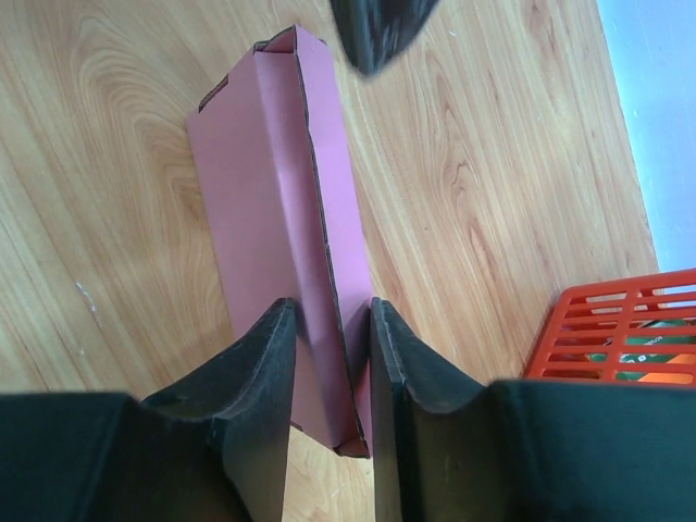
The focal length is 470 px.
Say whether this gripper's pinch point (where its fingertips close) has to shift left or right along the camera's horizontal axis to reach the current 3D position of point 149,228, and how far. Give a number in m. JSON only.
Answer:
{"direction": "left", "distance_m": 0.069}

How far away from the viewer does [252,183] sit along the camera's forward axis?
0.499 feet

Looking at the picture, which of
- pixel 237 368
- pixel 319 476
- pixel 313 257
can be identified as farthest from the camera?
pixel 319 476

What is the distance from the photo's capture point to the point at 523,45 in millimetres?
401

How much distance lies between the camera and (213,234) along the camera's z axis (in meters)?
0.198

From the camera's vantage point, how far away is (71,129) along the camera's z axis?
0.553 ft

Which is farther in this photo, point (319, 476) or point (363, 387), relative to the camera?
point (319, 476)

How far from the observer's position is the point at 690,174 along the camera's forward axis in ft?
1.826

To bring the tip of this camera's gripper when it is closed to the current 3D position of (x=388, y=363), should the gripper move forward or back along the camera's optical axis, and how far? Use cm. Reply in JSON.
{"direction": "back", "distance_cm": 5.5}

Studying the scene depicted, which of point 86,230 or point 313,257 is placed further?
point 86,230

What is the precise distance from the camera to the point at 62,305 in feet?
0.538

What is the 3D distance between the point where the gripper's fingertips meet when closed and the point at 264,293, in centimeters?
2.4

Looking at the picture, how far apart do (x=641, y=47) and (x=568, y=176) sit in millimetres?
222

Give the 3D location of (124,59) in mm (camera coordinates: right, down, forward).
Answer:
(-90, -81, 183)

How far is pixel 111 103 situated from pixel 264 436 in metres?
0.155

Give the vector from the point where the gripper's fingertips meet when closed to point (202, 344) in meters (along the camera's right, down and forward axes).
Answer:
(-0.050, 0.019, 0.049)

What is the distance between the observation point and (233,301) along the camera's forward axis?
0.198 m

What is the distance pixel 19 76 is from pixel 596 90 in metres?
0.522

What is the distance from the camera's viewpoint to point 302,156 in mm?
136

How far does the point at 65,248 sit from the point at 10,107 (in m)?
0.052

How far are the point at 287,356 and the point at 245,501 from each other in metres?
0.055

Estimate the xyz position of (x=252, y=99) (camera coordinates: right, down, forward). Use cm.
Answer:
(-2.9, -4.9, 13.9)

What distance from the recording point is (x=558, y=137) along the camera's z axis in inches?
17.08

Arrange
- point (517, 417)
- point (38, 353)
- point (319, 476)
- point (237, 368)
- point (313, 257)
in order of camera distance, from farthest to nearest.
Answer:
point (319, 476) > point (38, 353) > point (313, 257) > point (237, 368) > point (517, 417)

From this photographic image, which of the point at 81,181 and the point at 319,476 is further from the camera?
the point at 319,476

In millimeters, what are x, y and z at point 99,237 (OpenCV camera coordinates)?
(-95, -9, 173)

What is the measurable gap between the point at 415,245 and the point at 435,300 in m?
0.039
